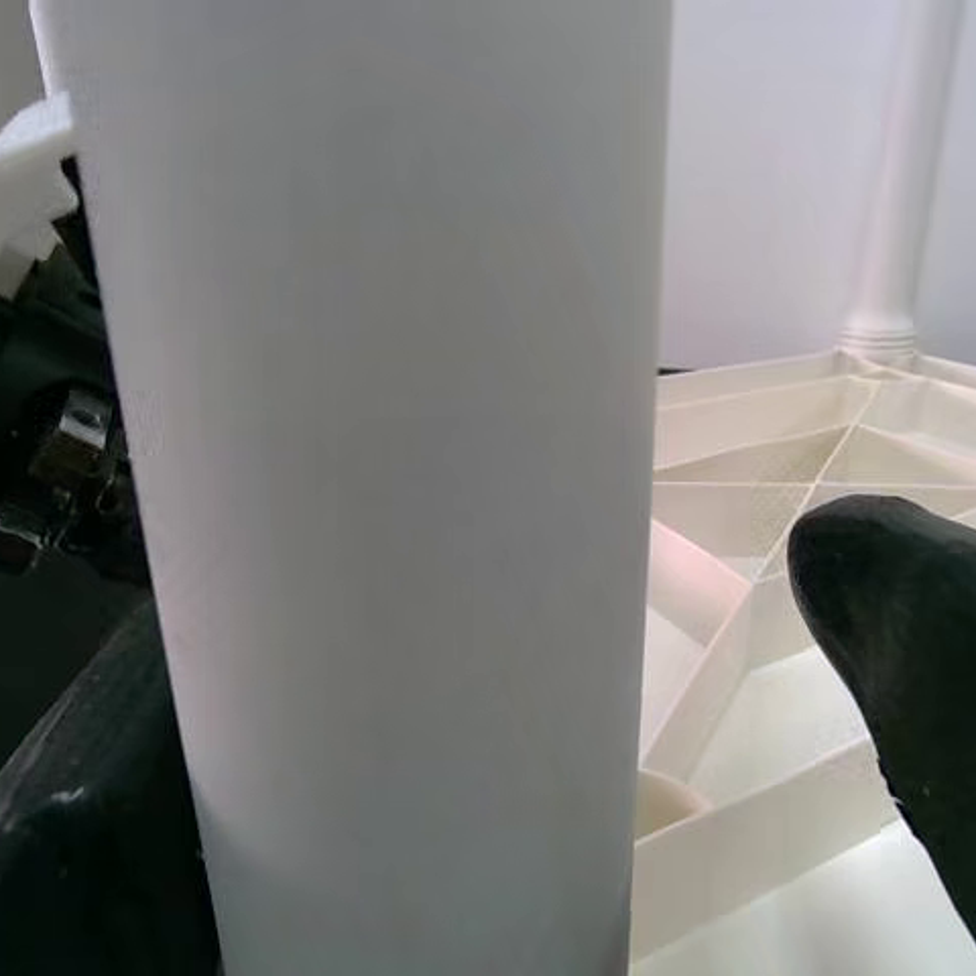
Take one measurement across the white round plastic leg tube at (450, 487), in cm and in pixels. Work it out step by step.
Physical size ≈ 3.8 cm
Edges: (139, 487), (647, 487)
Size in pixels = 647 − 139 = 508 px
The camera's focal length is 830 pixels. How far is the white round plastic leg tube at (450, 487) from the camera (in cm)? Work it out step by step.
Depth = focal length × physical size ÷ size in pixels = 830 × 3.8 ÷ 508 = 6.2 cm
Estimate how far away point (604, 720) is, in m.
0.07
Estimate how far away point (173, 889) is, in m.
0.06
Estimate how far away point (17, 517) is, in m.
0.16
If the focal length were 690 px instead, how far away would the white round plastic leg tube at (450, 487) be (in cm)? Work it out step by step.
Depth = focal length × physical size ÷ size in pixels = 690 × 3.8 ÷ 508 = 5.2 cm
